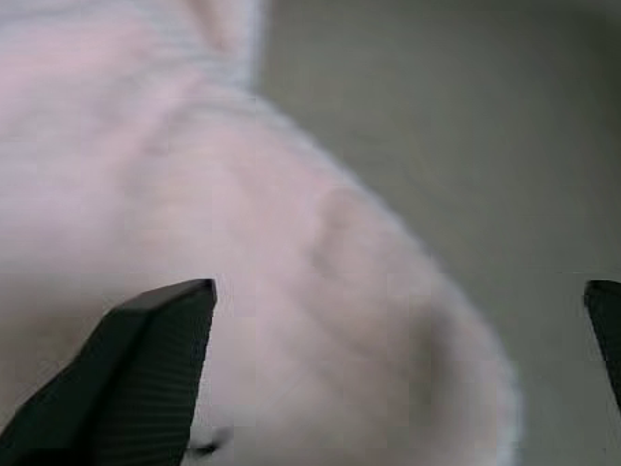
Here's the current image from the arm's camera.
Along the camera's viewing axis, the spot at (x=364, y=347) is 12 centimetres out.
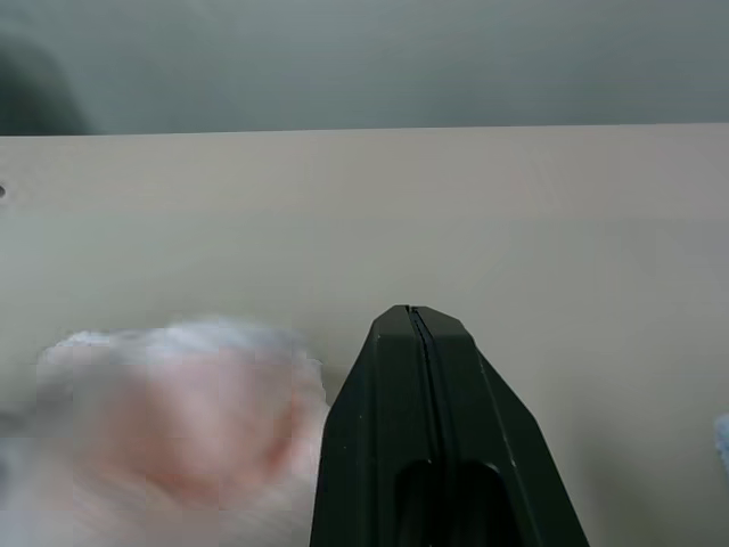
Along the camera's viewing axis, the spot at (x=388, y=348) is 7 centimetres out.
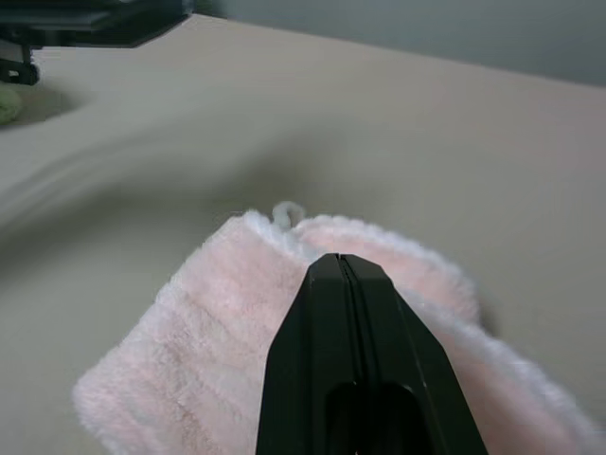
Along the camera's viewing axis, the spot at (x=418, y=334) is 7 centimetres out.
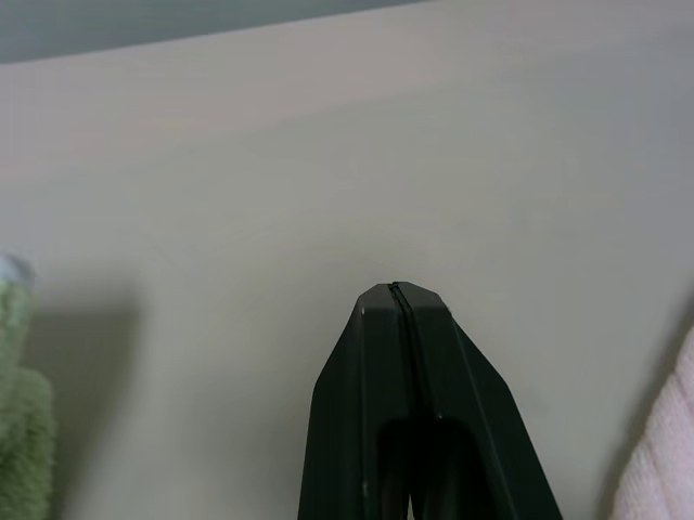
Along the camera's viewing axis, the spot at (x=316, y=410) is 6 centimetres out.
